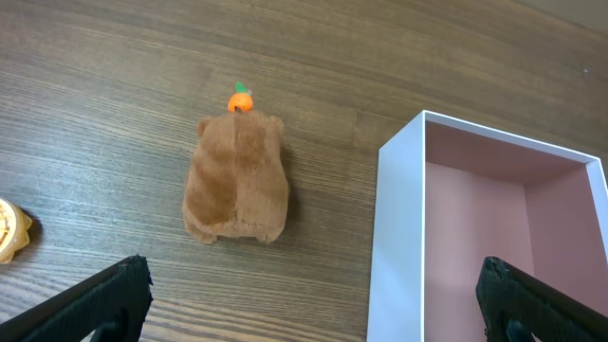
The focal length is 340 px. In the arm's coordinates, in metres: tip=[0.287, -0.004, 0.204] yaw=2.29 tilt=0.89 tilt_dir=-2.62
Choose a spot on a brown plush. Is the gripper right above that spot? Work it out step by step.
Brown plush: at (236, 197)
Spot straight below the gripper: (251, 290)
Gap right in the image ≈ -0.022 m
Gap up in the image ≈ 0.057 m
Image right, in the arm's axes = (cos(yaw), sin(yaw)) = (cos(2.29), sin(2.29)) = (-0.659, 0.752)
Image up, in the arm's axes = (-sin(yaw), cos(yaw)) = (-0.752, -0.659)
Move = gap right × image right + gap up × image up = -0.022 × (-0.659, 0.752) + 0.057 × (-0.752, -0.659) = (-0.028, -0.054) m
Target = tip + move = (0.287, -0.004) + (-0.028, -0.054) = (0.259, -0.058) m
Length of the move = √((-0.028)² + (-0.054)²) = 0.061 m
Lined up (within 0.02 m)? 0.061 ≥ 0.02, so no
